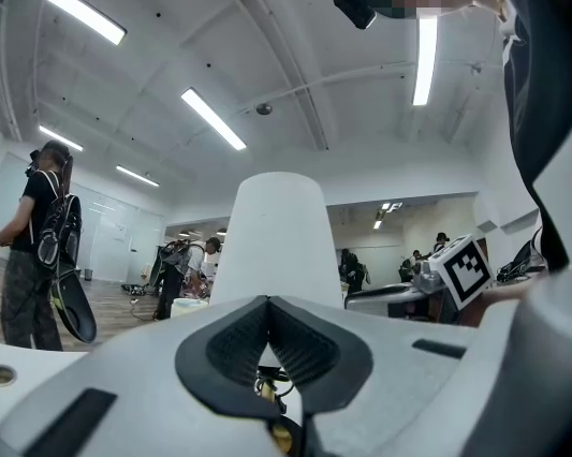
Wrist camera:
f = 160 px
From the camera's point of view, which is nearer: the spot at (296,149) or the spot at (365,137)?
Answer: The spot at (365,137)
what depth is the spot at (164,145) at
Answer in centimeters. A rough figure will do. Spell it out.
Answer: Two hundred ninety-four centimetres
distance from camera to the spot at (171,114) in centimeters? A rough figure will do. Spell it out.
Answer: Two hundred nineteen centimetres
What's the range from the camera to the spot at (274,132) in centimeters? A rough figure will do. Spell it out.
Answer: Two hundred seventy-eight centimetres
